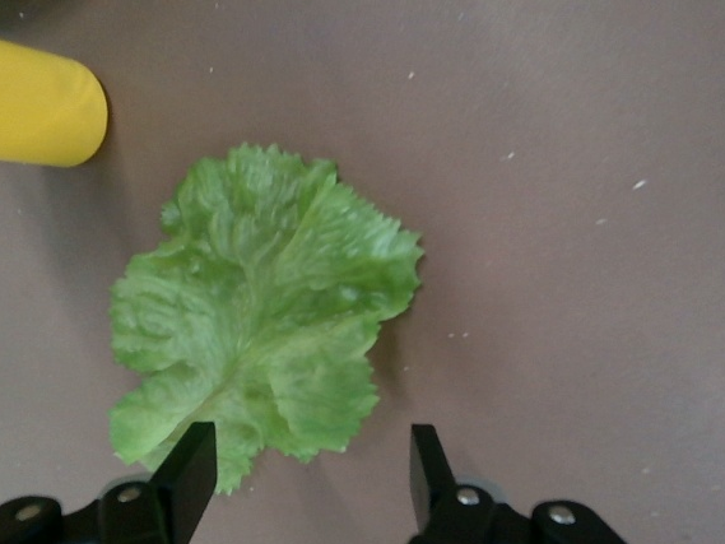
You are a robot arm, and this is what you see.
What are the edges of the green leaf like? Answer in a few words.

Ruffled and jagged

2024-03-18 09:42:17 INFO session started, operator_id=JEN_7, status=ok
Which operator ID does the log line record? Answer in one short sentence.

The operator ID is JEN_7.

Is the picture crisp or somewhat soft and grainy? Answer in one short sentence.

The picture is somewhat soft and grainy.

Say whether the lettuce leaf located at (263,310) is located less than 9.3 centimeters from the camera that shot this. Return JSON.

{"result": false}

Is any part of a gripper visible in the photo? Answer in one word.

Yes

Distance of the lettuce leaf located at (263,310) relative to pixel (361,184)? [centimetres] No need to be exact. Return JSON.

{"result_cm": 6}

